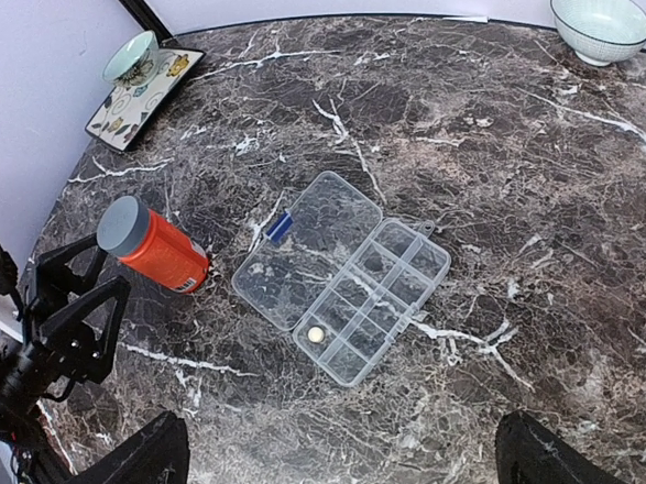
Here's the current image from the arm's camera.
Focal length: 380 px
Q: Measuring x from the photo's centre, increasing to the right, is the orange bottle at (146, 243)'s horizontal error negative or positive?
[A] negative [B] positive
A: A
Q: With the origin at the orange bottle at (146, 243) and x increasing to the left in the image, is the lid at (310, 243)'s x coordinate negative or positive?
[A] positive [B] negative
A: B
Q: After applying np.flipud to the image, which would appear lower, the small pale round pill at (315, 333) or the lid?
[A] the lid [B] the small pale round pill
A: A
